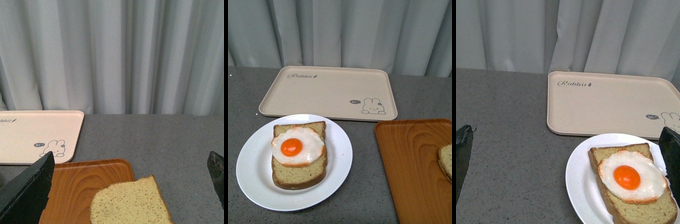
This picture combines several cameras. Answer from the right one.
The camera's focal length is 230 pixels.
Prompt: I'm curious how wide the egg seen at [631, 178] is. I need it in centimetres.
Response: 9.4 centimetres.

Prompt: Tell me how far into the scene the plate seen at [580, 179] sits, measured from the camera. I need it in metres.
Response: 0.373 metres.

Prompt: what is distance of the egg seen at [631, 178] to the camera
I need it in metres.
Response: 0.351 metres.

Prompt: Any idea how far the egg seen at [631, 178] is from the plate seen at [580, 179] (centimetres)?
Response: 8.0 centimetres.

